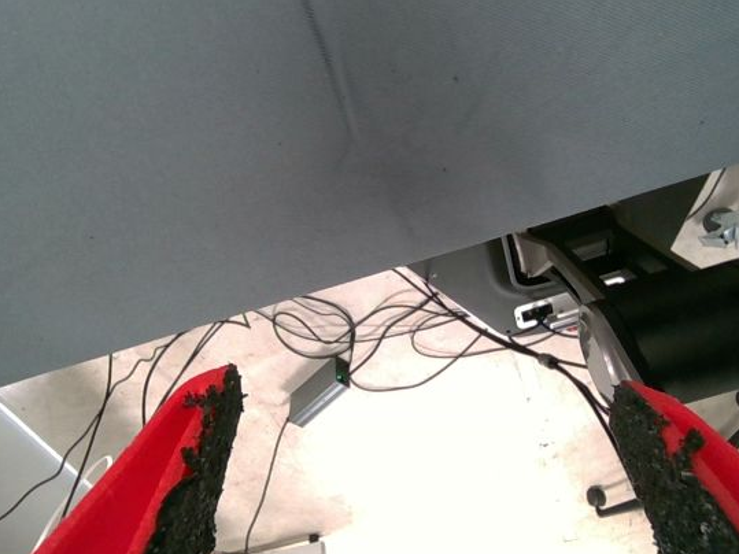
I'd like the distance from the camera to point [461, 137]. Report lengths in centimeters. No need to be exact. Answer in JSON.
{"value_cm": 22}
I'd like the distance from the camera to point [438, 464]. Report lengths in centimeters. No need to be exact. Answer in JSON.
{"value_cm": 176}
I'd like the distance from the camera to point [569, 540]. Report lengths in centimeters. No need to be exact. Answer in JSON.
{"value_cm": 209}
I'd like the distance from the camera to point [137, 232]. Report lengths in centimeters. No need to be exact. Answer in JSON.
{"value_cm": 23}
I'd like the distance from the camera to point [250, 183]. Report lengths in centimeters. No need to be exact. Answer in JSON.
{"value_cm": 23}
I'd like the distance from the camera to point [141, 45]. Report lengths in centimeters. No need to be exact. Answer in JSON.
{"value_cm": 19}
